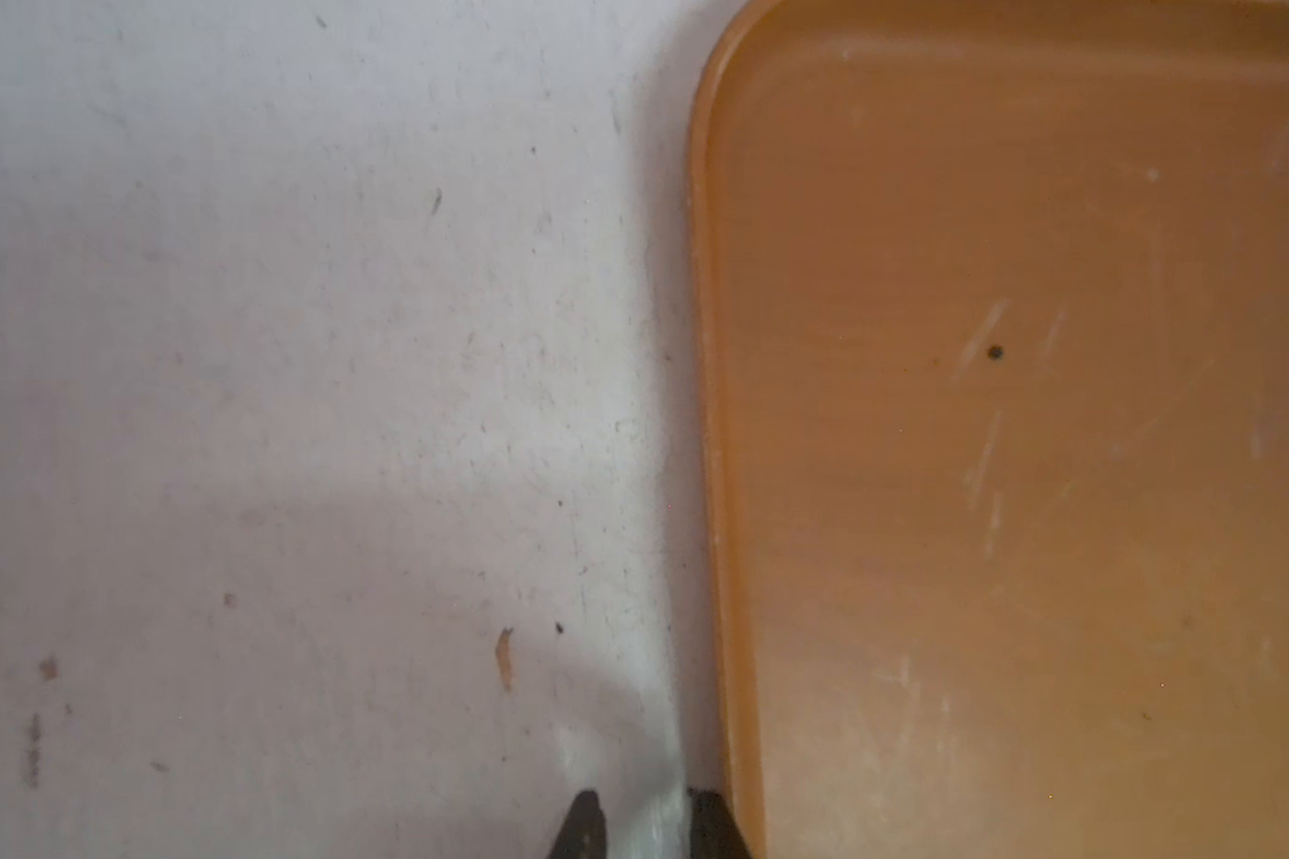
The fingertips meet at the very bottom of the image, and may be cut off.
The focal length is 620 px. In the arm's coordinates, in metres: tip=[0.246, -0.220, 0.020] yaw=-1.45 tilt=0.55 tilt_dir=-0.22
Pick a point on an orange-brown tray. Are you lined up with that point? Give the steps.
Orange-brown tray: at (1097, 511)
Spot straight below the gripper: (628, 805)
Error right in the image ≈ 0.090 m
Error up in the image ≈ 0.046 m
Image right, in the arm's axes = (cos(yaw), sin(yaw)) = (cos(-1.45), sin(-1.45)) = (0.121, -0.993)
Image up, in the arm's axes = (-sin(yaw), cos(yaw)) = (0.993, 0.121)
Move = error right · image right + error up · image up = 0.090 · (0.121, -0.993) + 0.046 · (0.993, 0.121) = (0.057, -0.084) m
New position = tip + move = (0.246, -0.220) + (0.057, -0.084) = (0.303, -0.304) m
Length of the move = √(0.057² + (-0.084)²) = 0.102 m
Lined up (within 0.02 m)? 0.102 ≥ 0.02, so no
